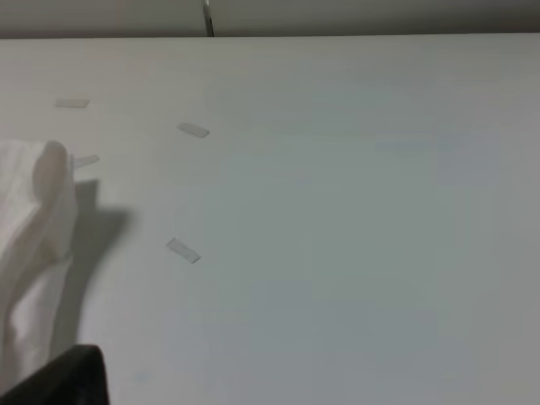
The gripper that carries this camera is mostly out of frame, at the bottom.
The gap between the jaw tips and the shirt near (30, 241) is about 14 in.
